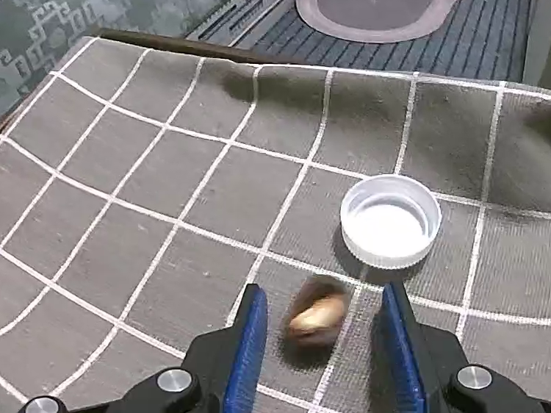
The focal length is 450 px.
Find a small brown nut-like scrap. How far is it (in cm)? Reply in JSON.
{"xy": [316, 314], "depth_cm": 11.8}
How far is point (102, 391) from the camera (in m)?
0.105
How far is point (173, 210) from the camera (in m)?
0.154
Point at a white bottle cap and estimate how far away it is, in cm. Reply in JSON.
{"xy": [391, 222], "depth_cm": 14.7}
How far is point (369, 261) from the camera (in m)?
0.136
